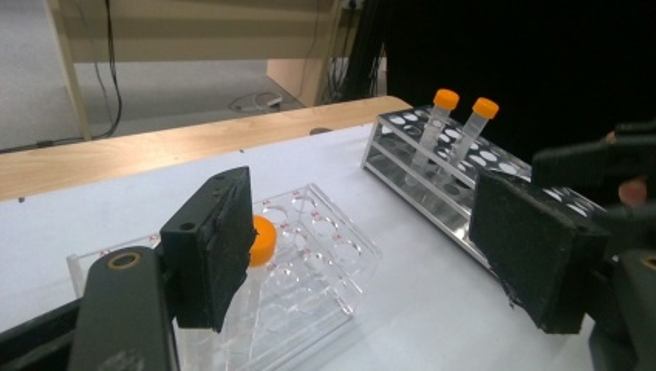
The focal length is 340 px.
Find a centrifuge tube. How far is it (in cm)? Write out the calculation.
Location: (486, 108)
Edge pixels: (455, 166), (489, 101)
Span in the image = √((489 − 455)² + (166 − 101)²) = 73 px
Physical span ≈ 6.7 cm
Distance from the camera = focal length × physical span / span in the image = 340 × 6.7 / 73 = 31.2 cm
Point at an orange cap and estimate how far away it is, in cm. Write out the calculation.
Location: (263, 249)
Edge pixels: (261, 263), (266, 220)
Span in the image = √((266 − 261)² + (263 − 220)²) = 43 px
Physical span ≈ 1.8 cm
Distance from the camera = focal length × physical span / span in the image = 340 × 1.8 / 43 = 14.2 cm
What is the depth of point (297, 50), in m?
1.70
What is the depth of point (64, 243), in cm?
25.1
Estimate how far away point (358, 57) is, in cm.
149.9
